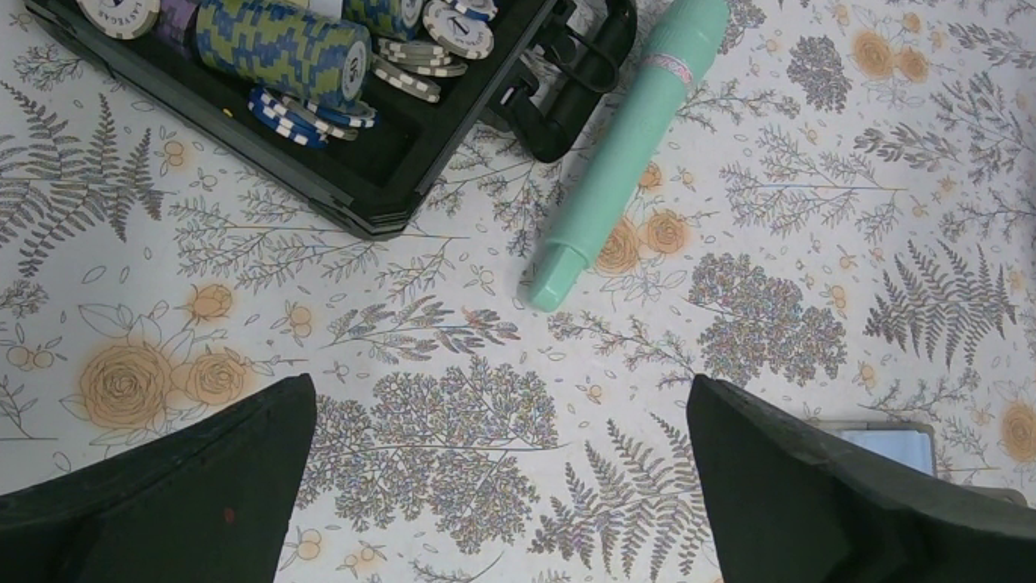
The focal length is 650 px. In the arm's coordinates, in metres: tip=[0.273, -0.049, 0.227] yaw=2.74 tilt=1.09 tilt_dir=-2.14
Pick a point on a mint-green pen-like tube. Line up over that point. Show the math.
Mint-green pen-like tube: at (687, 37)
Going straight down, the gripper lands at: (387, 418)
Error right in the image ≈ 0.170 m
Error up in the image ≈ 0.236 m
Image right, in the arm's axes = (cos(yaw), sin(yaw)) = (cos(2.74), sin(2.74)) = (-0.920, 0.391)
Image up, in the arm's axes = (-sin(yaw), cos(yaw)) = (-0.391, -0.920)
Move = error right · image right + error up · image up = 0.170 · (-0.920, 0.391) + 0.236 · (-0.391, -0.920) = (-0.249, -0.151) m
New position = tip + move = (0.273, -0.049) + (-0.249, -0.151) = (0.024, -0.200) m
Length of the move = √((-0.249)² + (-0.151)²) = 0.291 m
Lined up to begin with (within 0.02 m)? 0.291 ≥ 0.02, so no
